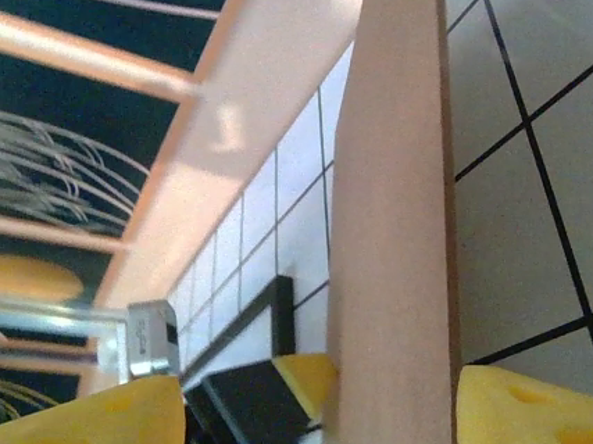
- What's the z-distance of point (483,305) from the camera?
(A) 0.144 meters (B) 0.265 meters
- (B) 0.265 meters
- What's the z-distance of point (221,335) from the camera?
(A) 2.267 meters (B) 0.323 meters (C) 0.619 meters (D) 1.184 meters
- (C) 0.619 meters
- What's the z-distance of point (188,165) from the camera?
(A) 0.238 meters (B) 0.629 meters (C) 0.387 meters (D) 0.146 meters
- (B) 0.629 meters
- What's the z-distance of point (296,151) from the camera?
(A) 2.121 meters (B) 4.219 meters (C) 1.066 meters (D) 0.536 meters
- (D) 0.536 meters
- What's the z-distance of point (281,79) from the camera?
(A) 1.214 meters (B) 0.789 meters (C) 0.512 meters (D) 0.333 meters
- (C) 0.512 meters
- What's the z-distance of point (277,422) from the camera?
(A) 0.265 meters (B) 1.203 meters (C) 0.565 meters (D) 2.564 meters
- (A) 0.265 meters
